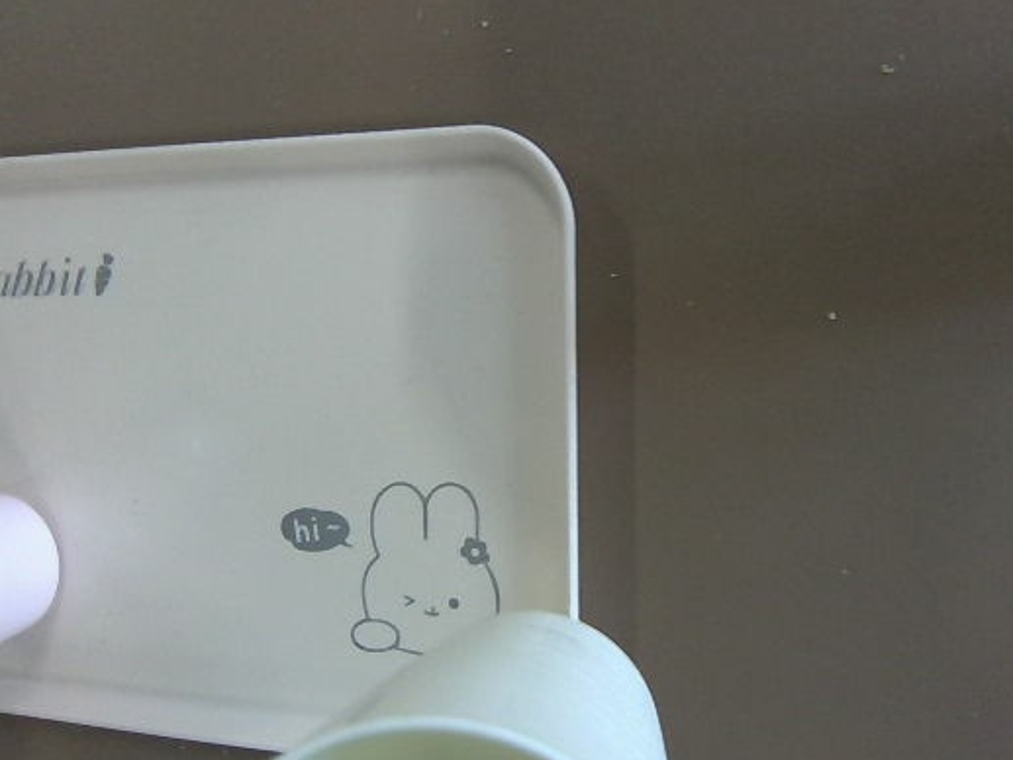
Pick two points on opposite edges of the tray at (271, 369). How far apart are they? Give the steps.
Actual size ≈ 22.6 cm
Edges: (267, 142), (274, 749)
Size in the image = √((274 - 267)² + (749 - 142)²) = 607 px
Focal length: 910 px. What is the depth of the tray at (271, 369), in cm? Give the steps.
Distance from the camera = focal length × actual size / size in the image = 910 × 22.6 / 607 = 33.9 cm
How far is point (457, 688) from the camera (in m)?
0.168
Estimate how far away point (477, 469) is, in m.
0.317
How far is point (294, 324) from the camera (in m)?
0.333
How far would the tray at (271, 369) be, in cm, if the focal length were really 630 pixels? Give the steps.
Distance from the camera = focal length × actual size / size in the image = 630 × 22.6 / 607 = 23.5 cm
